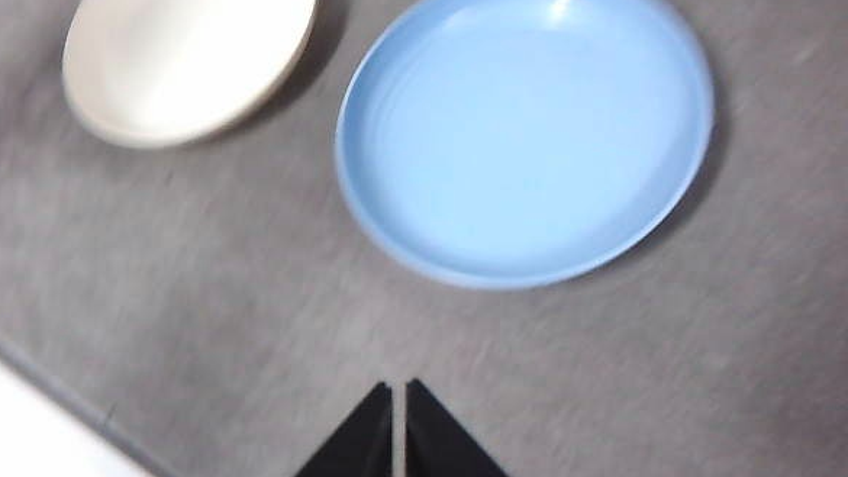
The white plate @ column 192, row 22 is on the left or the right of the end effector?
Left, no doubt.

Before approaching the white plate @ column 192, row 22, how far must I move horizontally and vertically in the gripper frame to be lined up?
Move 149 millimetres left and 51 millimetres up.

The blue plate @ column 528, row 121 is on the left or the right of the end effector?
Right, no doubt.

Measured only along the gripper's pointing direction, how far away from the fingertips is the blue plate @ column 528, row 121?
It's 270 millimetres.

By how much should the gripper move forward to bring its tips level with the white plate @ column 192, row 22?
403 millimetres from the fingertips.

